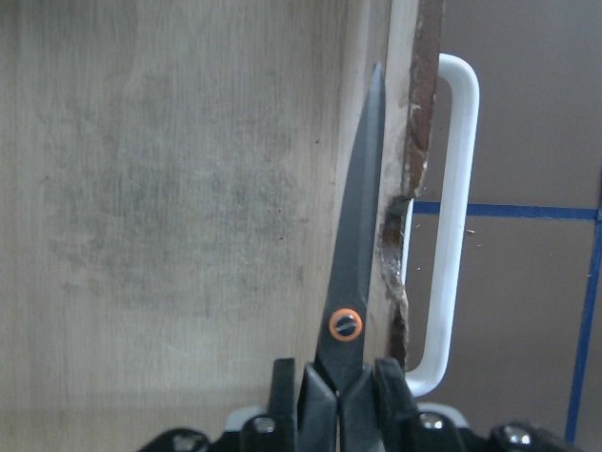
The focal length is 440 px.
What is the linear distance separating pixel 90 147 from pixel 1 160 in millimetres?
41

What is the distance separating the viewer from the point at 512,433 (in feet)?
0.34

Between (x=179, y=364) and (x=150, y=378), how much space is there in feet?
0.06

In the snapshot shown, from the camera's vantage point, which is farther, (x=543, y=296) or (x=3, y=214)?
(x=543, y=296)

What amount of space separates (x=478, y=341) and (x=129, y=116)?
1.083ft

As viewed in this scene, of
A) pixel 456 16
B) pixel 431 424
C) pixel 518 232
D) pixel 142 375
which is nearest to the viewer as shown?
pixel 431 424

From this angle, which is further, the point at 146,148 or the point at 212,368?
the point at 212,368

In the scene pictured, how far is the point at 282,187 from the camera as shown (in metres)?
0.23

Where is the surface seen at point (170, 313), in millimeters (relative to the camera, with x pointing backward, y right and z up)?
(-236, -70, -46)

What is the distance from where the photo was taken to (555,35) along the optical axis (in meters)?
0.34

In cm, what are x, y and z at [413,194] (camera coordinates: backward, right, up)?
(-17.7, 4.5, 1.3)

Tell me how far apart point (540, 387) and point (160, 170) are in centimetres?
37.7

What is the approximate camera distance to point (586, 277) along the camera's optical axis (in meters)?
0.38

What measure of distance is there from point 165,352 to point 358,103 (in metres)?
0.17

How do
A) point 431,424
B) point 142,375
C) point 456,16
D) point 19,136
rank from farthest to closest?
point 456,16 > point 142,375 > point 19,136 > point 431,424

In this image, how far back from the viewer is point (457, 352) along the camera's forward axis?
0.39 metres

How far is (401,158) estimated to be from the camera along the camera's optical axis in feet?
0.58

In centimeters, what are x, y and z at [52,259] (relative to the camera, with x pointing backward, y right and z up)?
(-22.2, -12.4, -1.7)

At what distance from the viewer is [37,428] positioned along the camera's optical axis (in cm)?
23.6

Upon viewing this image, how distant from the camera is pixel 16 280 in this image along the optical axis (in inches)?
8.71

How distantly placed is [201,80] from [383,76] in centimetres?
11.4

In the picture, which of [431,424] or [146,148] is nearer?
[431,424]

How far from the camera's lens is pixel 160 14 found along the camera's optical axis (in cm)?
21.2
